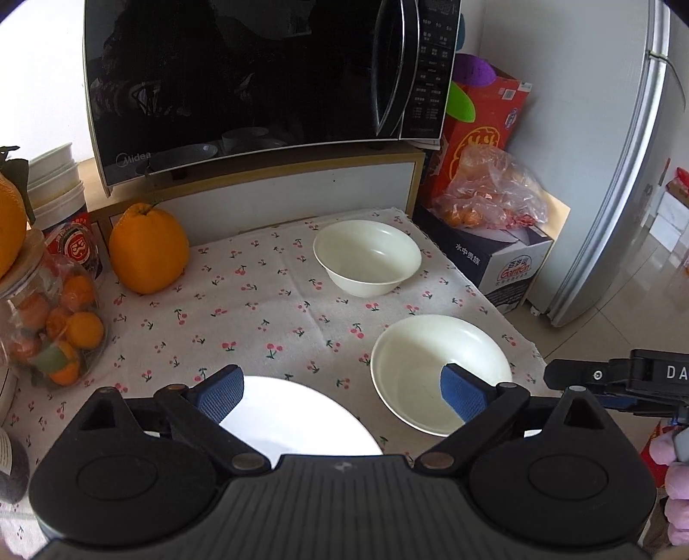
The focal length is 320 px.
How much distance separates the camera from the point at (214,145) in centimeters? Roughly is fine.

30 cm

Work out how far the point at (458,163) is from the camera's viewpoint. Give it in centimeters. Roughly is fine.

62 cm

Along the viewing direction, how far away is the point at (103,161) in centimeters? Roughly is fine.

24 cm

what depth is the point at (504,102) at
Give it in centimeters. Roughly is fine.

53 cm

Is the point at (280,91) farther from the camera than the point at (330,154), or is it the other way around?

The point at (330,154)

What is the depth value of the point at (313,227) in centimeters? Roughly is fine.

44 cm

